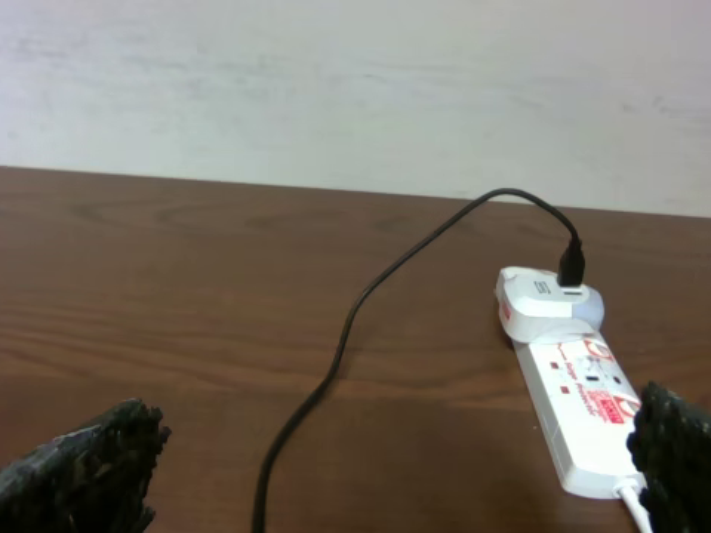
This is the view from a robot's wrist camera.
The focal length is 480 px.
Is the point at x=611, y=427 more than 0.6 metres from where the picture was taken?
No.
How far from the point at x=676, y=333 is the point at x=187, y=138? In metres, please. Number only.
0.560
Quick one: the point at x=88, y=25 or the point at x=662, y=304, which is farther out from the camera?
point at x=88, y=25
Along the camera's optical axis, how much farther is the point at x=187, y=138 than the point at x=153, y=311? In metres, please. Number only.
0.206
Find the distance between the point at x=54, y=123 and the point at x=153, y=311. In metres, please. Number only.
0.358
